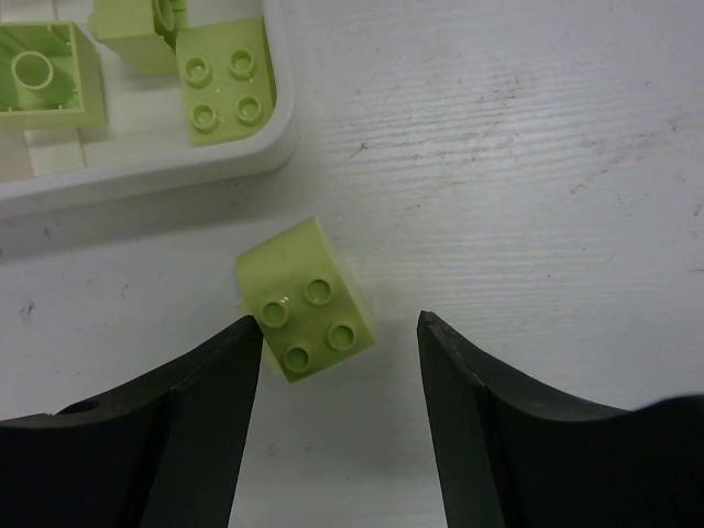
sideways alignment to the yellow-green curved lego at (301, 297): left 11 millimetres
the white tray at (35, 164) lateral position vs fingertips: left 121 millimetres
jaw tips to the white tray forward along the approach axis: 61 millimetres
